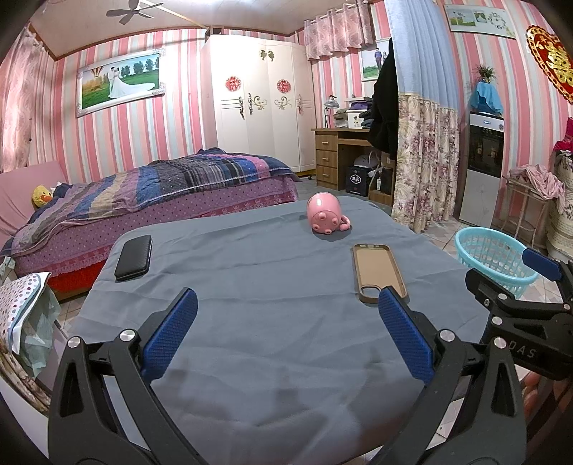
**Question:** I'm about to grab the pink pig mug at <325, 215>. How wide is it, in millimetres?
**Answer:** 75 millimetres wide.

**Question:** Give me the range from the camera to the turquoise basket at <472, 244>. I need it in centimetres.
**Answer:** Maybe 43.8 centimetres.

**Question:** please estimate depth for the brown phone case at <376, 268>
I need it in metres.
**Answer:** The depth is 0.348 metres.

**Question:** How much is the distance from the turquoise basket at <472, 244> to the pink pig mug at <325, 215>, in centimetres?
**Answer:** Just about 42.7 centimetres.

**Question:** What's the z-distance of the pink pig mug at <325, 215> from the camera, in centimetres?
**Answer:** I'd say 45.0 centimetres.

